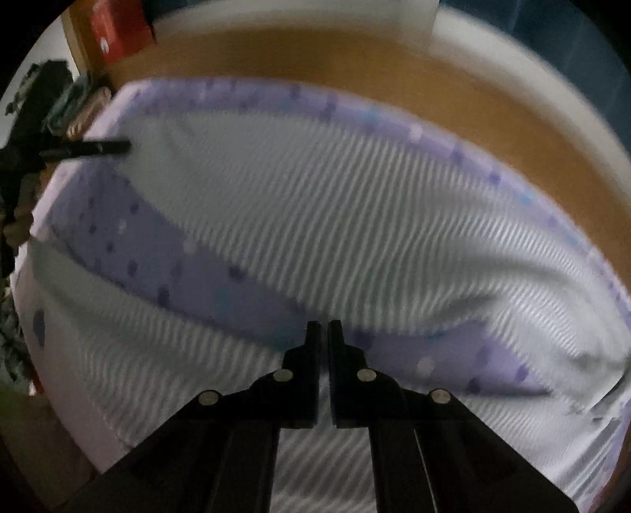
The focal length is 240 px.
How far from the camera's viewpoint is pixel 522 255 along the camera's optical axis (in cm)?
15.0

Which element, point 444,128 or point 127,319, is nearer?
point 127,319

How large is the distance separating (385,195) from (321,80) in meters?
0.148

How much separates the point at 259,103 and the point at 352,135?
4.25 inches

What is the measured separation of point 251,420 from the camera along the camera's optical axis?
6.2 centimetres

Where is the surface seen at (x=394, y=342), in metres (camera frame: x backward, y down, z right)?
(-0.135, 0.047, 0.047)

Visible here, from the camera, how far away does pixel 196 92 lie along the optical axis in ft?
0.737

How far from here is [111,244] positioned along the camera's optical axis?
157 millimetres

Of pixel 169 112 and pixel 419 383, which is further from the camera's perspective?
pixel 169 112

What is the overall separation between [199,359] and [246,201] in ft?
0.372

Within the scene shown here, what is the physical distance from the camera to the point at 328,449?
109mm

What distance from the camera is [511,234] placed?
0.157m

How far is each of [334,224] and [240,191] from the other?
0.246ft

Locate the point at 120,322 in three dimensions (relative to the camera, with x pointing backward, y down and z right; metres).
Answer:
(-0.133, 0.043, -0.148)

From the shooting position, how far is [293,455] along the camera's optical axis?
4.21 inches

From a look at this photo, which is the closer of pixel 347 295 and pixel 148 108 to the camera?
pixel 347 295

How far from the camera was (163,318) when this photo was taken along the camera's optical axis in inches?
5.37

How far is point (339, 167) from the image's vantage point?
0.175 meters

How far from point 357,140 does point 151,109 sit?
287mm

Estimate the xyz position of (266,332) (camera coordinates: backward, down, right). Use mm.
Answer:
(-136, 40, -30)

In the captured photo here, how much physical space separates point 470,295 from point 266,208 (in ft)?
0.509
